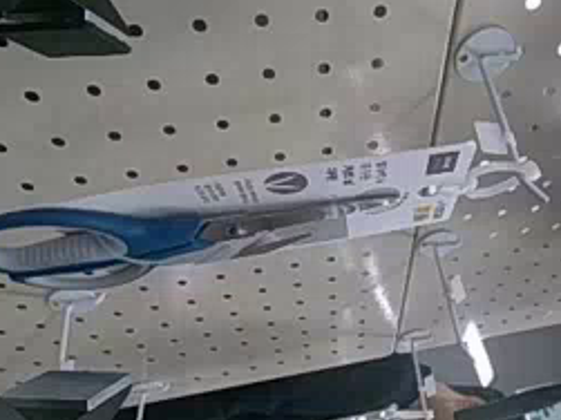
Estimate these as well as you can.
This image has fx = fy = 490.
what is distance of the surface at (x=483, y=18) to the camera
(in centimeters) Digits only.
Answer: 23.9
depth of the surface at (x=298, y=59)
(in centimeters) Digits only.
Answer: 25.2
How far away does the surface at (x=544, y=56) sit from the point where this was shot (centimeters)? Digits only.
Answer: 25.9
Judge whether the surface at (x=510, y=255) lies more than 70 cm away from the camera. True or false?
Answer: False
